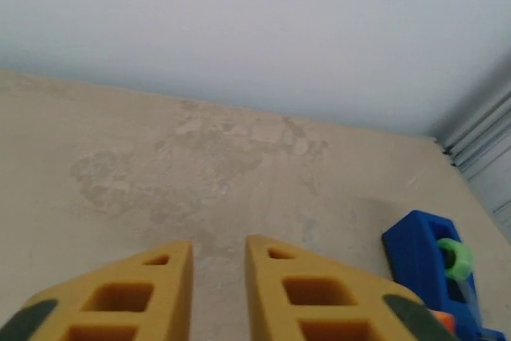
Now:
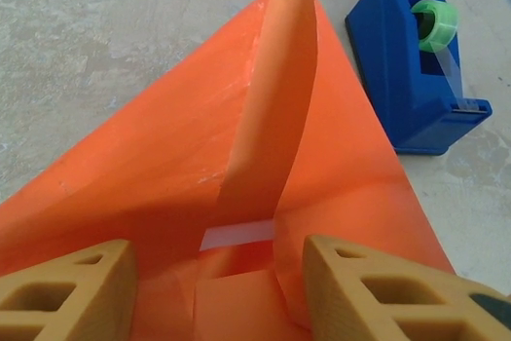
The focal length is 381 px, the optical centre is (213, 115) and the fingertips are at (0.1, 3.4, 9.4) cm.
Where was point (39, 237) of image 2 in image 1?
out of view
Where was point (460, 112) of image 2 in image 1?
[483, 340]
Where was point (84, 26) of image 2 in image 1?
[199, 217]
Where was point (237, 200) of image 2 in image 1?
out of view
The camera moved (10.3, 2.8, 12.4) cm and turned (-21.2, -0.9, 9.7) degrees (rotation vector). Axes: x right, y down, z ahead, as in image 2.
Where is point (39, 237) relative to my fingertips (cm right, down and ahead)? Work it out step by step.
Match in image 1: out of view, so can't triangulate
Depth by eye ~ 8.3 cm
Right of the camera = (x - centre x) * depth / focal length = (39 - 213) * 8.3 / 381 = -3.8 cm
Down from the camera = (y - centre y) * depth / focal length = (237 - 115) * 8.3 / 381 = 2.7 cm
From the fingertips = (right, down, depth) - fingertips = (-3.8, 2.7, 8.3) - (0.1, 3.4, 9.4) = (-3.9, -0.7, -1.1) cm
Between the fingers? maybe
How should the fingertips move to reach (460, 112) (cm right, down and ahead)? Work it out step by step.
Match in image 1: (483, 340)
Lens distortion: too large to triangulate
Depth by eye ~ 27.1 cm
Right of the camera ~ 17.9 cm
Down from the camera ~ -0.2 cm
From the fingertips = (right, down, depth) - fingertips = (17.9, -0.2, 27.1) - (0.1, 3.4, 9.4) = (17.8, -3.6, 17.7) cm
Between the fingers? no
